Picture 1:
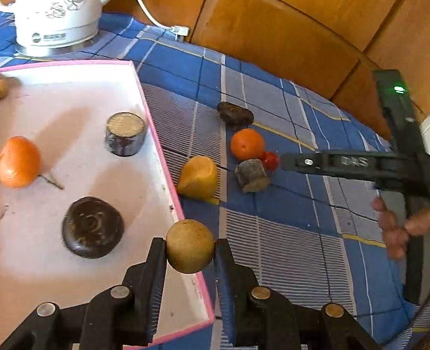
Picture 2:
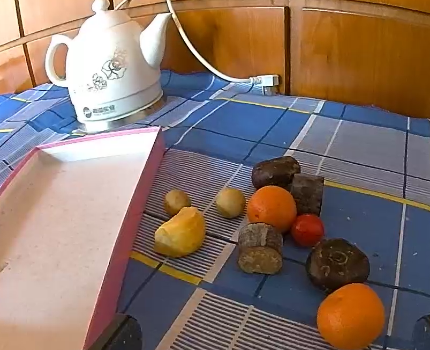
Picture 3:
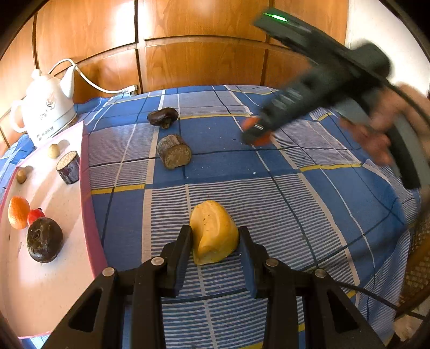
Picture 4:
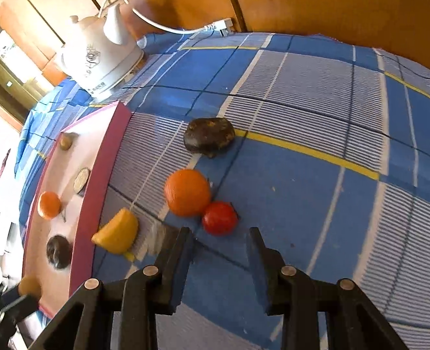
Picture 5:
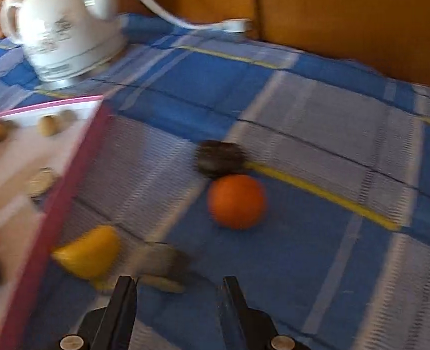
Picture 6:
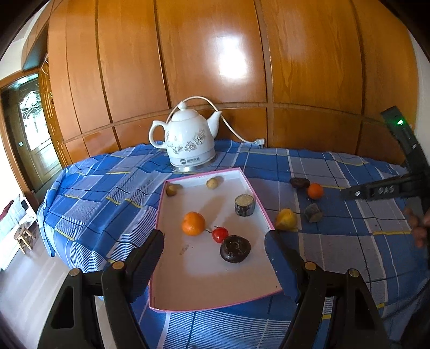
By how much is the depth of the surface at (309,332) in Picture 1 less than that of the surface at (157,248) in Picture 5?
0.13m
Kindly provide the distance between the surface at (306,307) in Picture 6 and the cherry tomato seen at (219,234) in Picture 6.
~0.21m
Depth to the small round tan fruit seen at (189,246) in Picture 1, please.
~0.11m
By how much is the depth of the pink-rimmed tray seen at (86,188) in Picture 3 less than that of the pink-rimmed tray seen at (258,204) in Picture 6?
0.17m
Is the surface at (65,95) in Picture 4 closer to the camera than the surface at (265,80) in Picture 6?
nope
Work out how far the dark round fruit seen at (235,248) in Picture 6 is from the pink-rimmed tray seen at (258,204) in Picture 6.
~0.11m
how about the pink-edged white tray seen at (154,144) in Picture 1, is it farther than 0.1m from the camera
yep
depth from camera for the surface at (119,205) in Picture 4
~0.20m
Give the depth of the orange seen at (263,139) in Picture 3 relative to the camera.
~0.17m
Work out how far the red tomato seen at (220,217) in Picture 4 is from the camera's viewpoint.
~0.14m
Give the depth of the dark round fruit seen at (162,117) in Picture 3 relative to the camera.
~0.22m
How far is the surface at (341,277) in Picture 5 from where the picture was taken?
~0.20m
